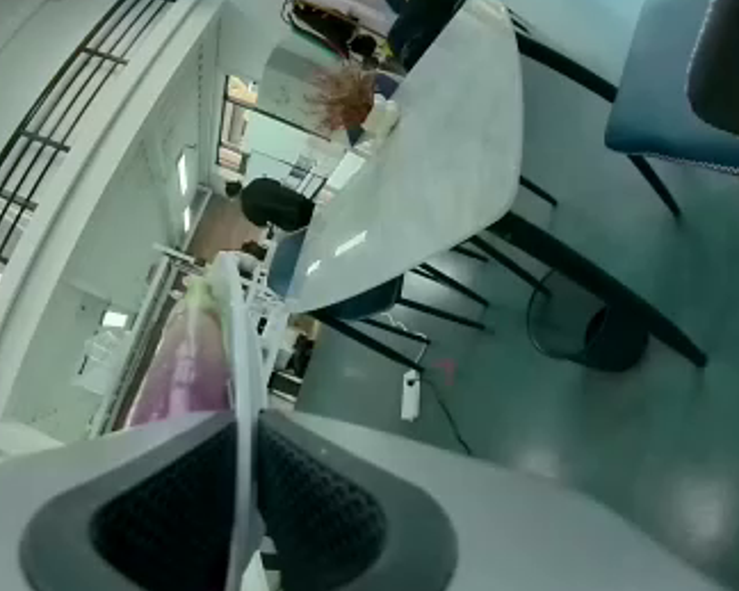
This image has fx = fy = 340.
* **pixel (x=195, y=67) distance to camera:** 3.63 m.
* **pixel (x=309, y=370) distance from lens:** 2.92 m.
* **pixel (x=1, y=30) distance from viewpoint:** 1.74 m.
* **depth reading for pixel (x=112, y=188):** 2.40 m.
